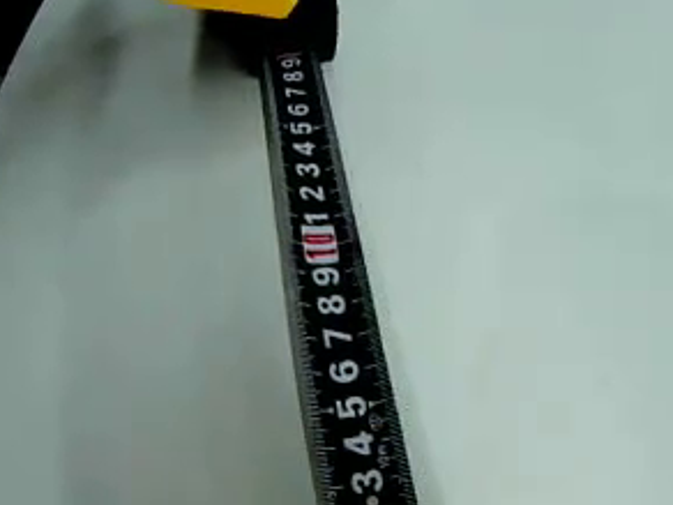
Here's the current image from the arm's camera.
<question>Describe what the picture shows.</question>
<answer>A black tape measure with white markings is pulled out from a yellow and black case over a pale, smooth surface.</answer>
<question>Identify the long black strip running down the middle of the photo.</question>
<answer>It is the extended tape of a tape measure.</answer>
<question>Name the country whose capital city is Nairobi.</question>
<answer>Kenya</answer>
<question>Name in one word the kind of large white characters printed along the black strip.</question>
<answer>Numbers</answer>
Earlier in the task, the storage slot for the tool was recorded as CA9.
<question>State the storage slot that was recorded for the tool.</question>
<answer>Slot CA9</answer>
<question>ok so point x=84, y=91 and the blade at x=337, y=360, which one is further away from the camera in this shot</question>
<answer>The more distant is point x=84, y=91.</answer>
